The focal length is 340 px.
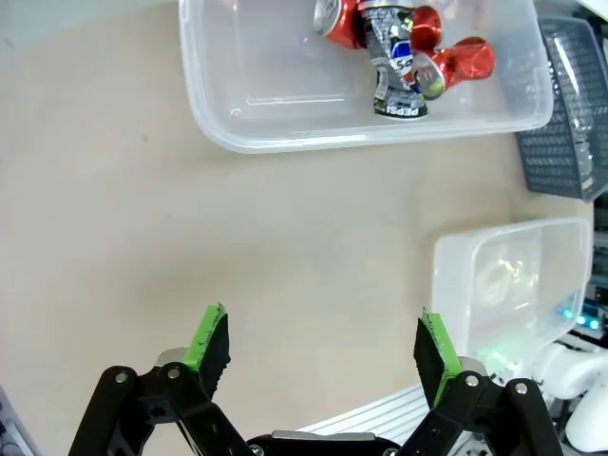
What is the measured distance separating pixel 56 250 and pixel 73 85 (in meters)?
0.197

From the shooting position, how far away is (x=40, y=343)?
1.095ft

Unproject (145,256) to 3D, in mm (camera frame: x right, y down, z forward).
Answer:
(-181, 28, 367)

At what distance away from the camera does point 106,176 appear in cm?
34.5

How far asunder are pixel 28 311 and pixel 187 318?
0.217 meters

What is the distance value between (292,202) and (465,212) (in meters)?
0.270

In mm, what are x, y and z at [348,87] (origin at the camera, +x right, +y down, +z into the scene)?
(56, -185, 412)

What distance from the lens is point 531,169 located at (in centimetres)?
49.1

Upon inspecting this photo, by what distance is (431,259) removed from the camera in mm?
477

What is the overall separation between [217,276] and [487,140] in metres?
0.455

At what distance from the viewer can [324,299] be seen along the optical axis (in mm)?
436

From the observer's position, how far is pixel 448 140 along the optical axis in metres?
0.464

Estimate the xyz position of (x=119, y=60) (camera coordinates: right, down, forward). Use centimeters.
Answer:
(-21.8, -20.4, 33.1)

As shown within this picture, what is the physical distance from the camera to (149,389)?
0.091 meters

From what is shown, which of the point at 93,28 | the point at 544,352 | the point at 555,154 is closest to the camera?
the point at 93,28

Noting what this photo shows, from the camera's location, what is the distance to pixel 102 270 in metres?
0.353

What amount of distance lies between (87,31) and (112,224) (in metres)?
0.246

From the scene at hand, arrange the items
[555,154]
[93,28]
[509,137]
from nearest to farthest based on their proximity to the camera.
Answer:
[93,28], [555,154], [509,137]

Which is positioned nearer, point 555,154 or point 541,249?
point 555,154

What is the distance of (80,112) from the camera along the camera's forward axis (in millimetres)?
326

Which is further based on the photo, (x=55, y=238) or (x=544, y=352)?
(x=544, y=352)

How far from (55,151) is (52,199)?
0.184 ft

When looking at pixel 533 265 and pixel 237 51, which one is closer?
pixel 237 51
